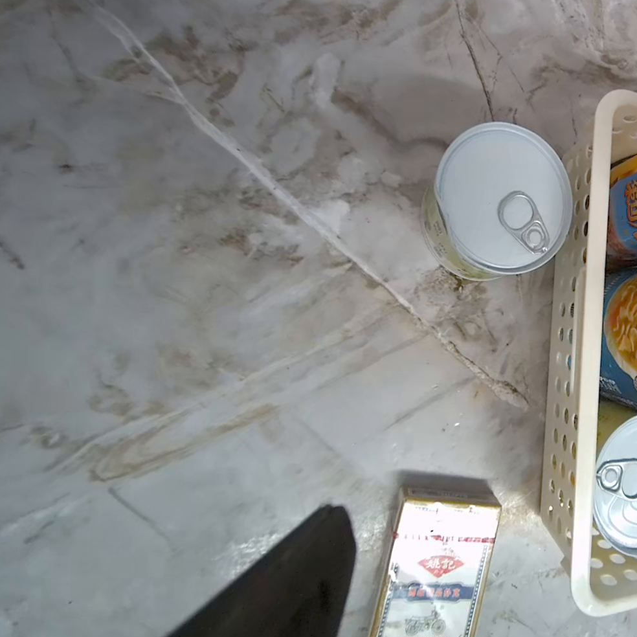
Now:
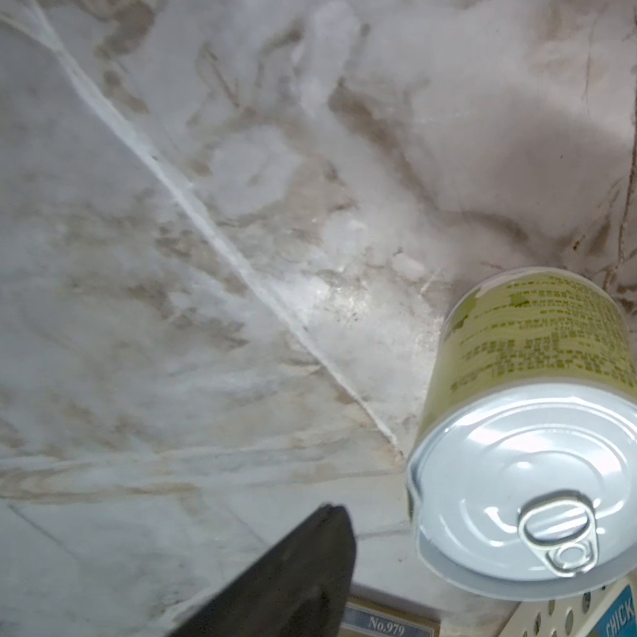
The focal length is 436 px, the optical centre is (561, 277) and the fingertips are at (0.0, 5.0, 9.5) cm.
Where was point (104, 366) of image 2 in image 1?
[202, 308]
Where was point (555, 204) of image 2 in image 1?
[456, 124]
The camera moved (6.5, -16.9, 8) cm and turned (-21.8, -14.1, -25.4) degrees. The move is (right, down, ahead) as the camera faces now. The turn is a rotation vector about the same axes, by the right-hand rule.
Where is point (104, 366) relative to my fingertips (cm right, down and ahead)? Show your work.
Same point in image 1: (202, 308)
Lens distortion: small
With the camera's turn undone = (202, 308) rotated by (21.8, 14.1, 25.4) degrees = (380, 19)
Disparity in y = 19 - 366 = -347 px
Pixels from centre = 19 - 277 = -258 px
Depth = (focal length · move down - pixels from centre · move ahead) / disparity = (436 · (-16.9) - (-258) · 8) / (-347) = (-7368.4 - (-2064)) / (-347) = -5304.4 / (-347) = 15.3 cm
Right of the camera ≈ -16.0 cm
Down from the camera ≈ 2.9 cm
From the fingertips = (right, down, depth) - fingertips = (-16.0, 2.9, 15.3) - (0.0, 5.0, 9.5) = (-16.0, -2.1, 5.8) cm
Between the fingers? no
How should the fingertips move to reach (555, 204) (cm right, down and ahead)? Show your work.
Same point in image 1: (456, 124)
Lens distortion: small
With the camera's turn undone = (456, 124) rotated by (21.8, 14.1, 25.4) degrees = (687, -111)
Disparity in y = -111 - 204 = -315 px
Pixels from centre = -111 - 277 = -388 px
Depth = (focal length · move down - pixels from centre · move ahead) / disparity = (436 · (-16.9) - (-388) · 8) / (-315) = (-7368.4 - (-3104)) / (-315) = -4264.4 / (-315) = 13.5 cm
Right of the camera ≈ -0.2 cm
Down from the camera ≈ -2.1 cm
From the fingertips = (right, down, depth) - fingertips = (-0.2, -2.1, 13.5) - (0.0, 5.0, 9.5) = (-0.2, -7.1, 4.0) cm
Between the fingers? no
